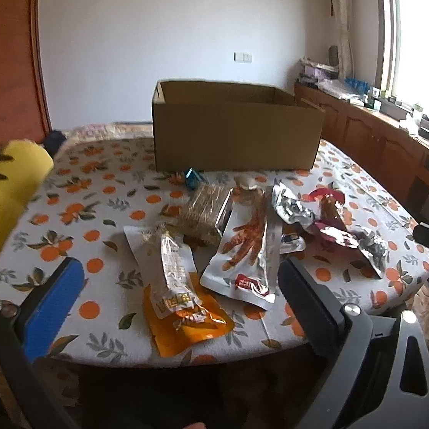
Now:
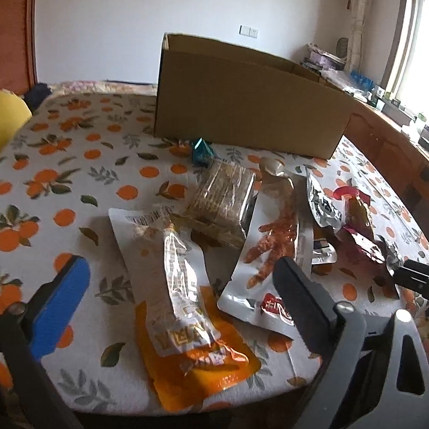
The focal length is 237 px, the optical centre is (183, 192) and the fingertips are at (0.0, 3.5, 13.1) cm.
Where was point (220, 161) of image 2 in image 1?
[203, 184]
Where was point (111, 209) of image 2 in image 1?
[125, 226]
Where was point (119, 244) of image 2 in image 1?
[131, 249]
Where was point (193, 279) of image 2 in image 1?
[183, 267]
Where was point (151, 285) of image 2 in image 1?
[153, 272]
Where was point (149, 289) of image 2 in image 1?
[152, 275]
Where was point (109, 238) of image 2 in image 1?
[125, 246]
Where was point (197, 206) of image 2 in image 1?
[184, 217]
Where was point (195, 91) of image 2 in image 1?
[182, 132]
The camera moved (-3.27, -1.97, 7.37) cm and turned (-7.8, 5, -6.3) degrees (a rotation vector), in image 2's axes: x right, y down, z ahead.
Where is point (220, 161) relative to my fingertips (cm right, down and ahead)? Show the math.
Match in image 1: (203, 184)
Lens distortion: small
Corrected for the turn = (203, 184) rotated by (7.8, -5, 6.3) degrees = (185, 153)
Disparity in x = 185 − 220 = -35 px
Pixels from centre = 185 − 183 = 2 px
Depth = (focal length × move right − pixels from centre × move ahead) / disparity = (237 × (-3.27) − 2 × 7.37) / (-35) = (-774.99 − 14.74) / (-35) = -789.73 / (-35) = 22.6 cm
Right of the camera = (x − centre x) × depth / focal length = (220 − 183) × 22.6 / 237 = 3.5 cm
Down from the camera = (y − centre y) × depth / focal length = (161 − 192) × 22.6 / 237 = -3.0 cm
Offset = (right, down, depth) − fingertips = (3.5, -3.0, 22.6) − (0.0, 3.5, 13.1) = (3.5, -6.5, 9.5) cm
Would the fingertips close on that exact spot? no
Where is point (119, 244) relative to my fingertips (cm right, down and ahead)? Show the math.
Match in image 1: (131, 249)
Lens distortion: small
Corrected for the turn = (131, 249) rotated by (7.8, -5, 6.3) degrees = (106, 210)
Disparity in y = 210 − 244 = -34 px
Pixels from centre = 210 − 192 = 18 px
Depth = (focal length × move down − pixels from centre × move ahead) / disparity = (237 × (-1.97) − 18 × 7.37) / (-34) = (-466.89 − 132.66) / (-34) = -599.55 / (-34) = 17.6 cm
Right of the camera ≈ -5.0 cm
Down from the camera ≈ 4.0 cm
Offset = (right, down, depth) − fingertips = (-5.0, 4.0, 17.6) − (0.0, 3.5, 13.1) = (-5.0, 0.5, 4.5) cm
Would the fingertips close on that exact spot? no
